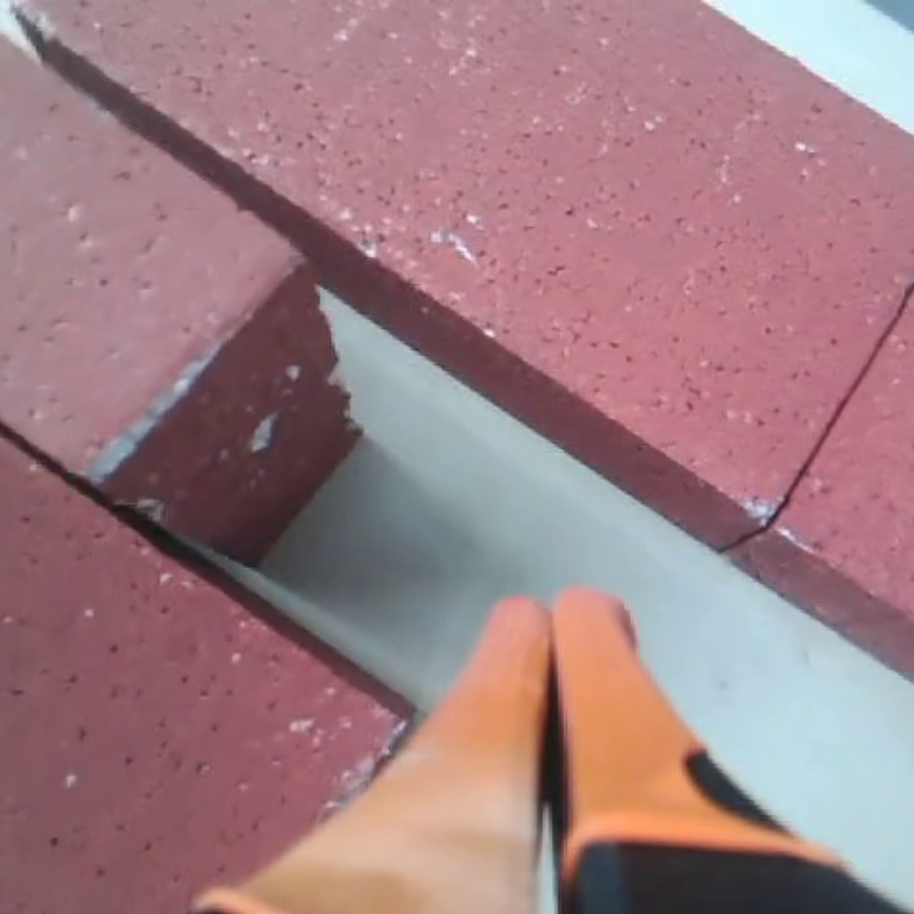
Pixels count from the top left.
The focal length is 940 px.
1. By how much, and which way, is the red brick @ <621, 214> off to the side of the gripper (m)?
0.018 metres to the right
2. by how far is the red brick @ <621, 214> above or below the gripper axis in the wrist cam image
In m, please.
0.037 metres up
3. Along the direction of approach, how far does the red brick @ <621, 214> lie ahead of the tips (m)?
~0.142 metres
